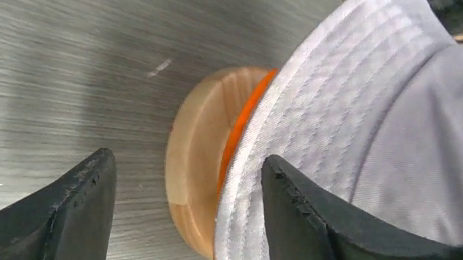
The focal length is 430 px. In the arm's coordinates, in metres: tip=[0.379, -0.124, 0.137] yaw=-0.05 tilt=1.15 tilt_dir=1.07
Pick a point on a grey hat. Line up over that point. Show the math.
Grey hat: at (457, 137)
Going straight down, the gripper lands at: (33, 157)
Error right in the image ≈ 0.088 m
Error up in the image ≈ 0.009 m
Image right, in the arm's axes = (cos(yaw), sin(yaw)) = (cos(-0.05), sin(-0.05)) = (0.999, -0.050)
Image up, in the arm's axes = (-sin(yaw), cos(yaw)) = (0.050, 0.999)
Move = error right * image right + error up * image up = 0.088 * (0.999, -0.050) + 0.009 * (0.050, 0.999) = (0.088, 0.005) m
Goal = tip + move = (0.379, -0.124) + (0.088, 0.005) = (0.467, -0.119) m
Length of the move = sqrt(0.088^2 + 0.005^2) = 0.088 m
Lined up already (within 0.02 m)? 0.088 >= 0.02, so no
